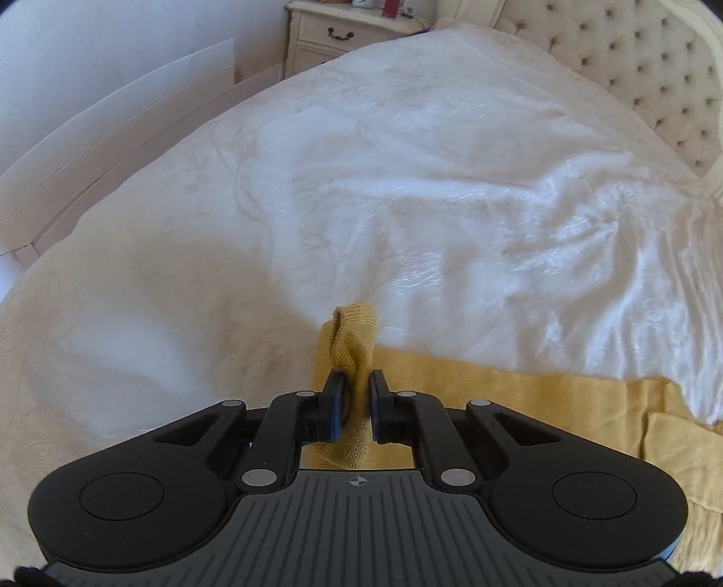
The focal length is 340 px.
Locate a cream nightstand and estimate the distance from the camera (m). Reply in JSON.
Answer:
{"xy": [334, 35], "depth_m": 1.040}

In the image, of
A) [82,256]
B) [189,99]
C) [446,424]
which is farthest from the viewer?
[189,99]

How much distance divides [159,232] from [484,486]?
0.22 m

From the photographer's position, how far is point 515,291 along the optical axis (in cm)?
28.1

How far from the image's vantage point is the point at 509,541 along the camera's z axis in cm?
4.2

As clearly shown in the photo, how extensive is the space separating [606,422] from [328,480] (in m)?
0.31

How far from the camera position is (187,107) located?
88.5 cm

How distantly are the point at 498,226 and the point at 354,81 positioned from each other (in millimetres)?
261

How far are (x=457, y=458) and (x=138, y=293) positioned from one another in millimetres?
192

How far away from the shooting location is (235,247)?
0.700 feet

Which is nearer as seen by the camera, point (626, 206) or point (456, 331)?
point (456, 331)

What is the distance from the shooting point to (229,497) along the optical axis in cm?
5.5

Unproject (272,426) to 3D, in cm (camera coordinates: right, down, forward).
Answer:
(-2.2, 3.2, 8.0)

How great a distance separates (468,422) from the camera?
0.09 meters

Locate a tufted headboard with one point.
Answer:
(633, 59)

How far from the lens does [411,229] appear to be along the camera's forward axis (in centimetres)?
27.4

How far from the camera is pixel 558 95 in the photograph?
648 millimetres

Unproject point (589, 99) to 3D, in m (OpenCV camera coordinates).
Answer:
(0.736, -0.641, 0.727)

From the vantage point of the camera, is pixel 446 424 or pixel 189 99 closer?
pixel 446 424
